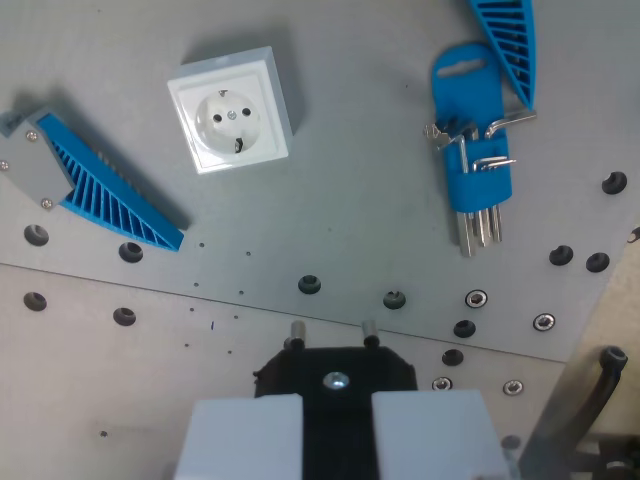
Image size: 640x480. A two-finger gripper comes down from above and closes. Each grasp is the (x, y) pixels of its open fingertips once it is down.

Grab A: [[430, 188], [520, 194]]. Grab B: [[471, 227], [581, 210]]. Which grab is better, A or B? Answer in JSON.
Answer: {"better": "A", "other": "finger_hits_object"}

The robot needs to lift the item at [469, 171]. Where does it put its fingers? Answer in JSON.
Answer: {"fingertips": [[428, 183], [525, 185]]}

